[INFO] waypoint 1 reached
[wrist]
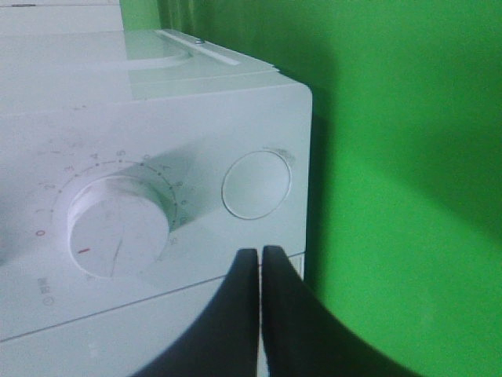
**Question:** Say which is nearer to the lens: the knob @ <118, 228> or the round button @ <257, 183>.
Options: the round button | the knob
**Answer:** the knob

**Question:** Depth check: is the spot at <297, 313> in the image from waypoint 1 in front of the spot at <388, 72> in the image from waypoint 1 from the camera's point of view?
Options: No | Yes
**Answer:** Yes

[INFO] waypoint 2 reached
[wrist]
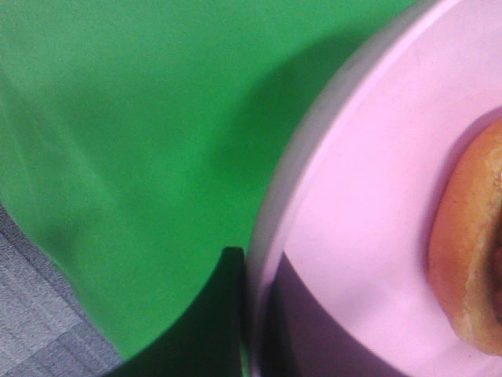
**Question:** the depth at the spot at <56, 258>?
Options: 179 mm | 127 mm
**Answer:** 179 mm

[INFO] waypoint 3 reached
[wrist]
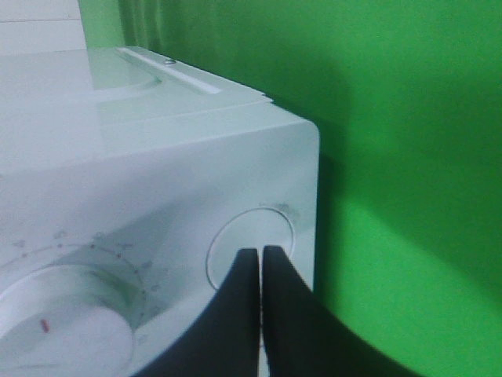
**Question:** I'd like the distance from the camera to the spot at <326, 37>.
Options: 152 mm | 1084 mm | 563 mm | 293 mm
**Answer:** 152 mm

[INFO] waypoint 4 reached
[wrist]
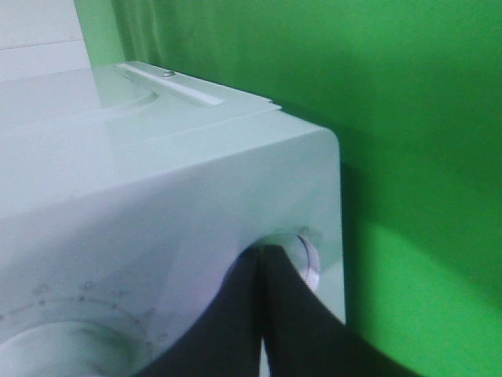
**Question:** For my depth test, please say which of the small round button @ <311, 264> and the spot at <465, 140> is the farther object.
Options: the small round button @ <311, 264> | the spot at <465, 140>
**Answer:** the small round button @ <311, 264>

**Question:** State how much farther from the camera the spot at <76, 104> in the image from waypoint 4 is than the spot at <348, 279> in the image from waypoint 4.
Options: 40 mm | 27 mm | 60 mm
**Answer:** 27 mm

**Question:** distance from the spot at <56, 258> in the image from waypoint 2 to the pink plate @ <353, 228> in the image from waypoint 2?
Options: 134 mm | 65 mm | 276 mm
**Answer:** 134 mm

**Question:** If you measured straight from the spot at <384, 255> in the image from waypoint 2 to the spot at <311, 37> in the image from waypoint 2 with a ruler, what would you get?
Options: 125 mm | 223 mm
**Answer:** 125 mm

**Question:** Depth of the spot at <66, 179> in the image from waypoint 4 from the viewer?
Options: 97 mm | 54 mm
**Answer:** 97 mm

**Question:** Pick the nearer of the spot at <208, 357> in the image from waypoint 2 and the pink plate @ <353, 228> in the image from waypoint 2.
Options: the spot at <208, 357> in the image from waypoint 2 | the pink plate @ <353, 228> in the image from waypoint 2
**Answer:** the spot at <208, 357> in the image from waypoint 2

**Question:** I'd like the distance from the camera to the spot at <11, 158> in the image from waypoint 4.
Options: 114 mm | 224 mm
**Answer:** 114 mm

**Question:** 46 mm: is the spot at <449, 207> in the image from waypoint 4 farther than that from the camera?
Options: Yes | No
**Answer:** Yes

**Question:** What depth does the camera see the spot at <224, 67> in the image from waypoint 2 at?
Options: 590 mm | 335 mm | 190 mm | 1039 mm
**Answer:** 190 mm

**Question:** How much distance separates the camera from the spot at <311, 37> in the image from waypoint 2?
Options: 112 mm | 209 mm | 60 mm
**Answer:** 209 mm

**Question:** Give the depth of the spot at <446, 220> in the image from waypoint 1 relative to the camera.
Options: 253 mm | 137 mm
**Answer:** 137 mm

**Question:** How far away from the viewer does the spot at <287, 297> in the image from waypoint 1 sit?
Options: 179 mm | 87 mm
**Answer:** 87 mm

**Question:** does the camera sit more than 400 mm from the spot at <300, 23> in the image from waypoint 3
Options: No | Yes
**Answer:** No

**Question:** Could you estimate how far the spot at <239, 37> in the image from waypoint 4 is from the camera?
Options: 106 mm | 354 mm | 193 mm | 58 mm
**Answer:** 193 mm

